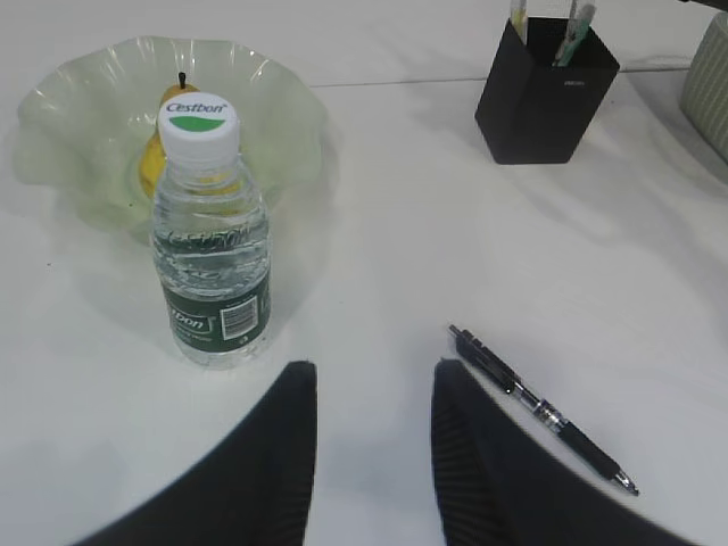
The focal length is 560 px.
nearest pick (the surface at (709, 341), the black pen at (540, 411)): the black pen at (540, 411)
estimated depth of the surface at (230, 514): 67 mm
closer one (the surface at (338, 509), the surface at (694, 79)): the surface at (338, 509)
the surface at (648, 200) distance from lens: 506 mm
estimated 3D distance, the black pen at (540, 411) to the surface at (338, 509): 140 mm
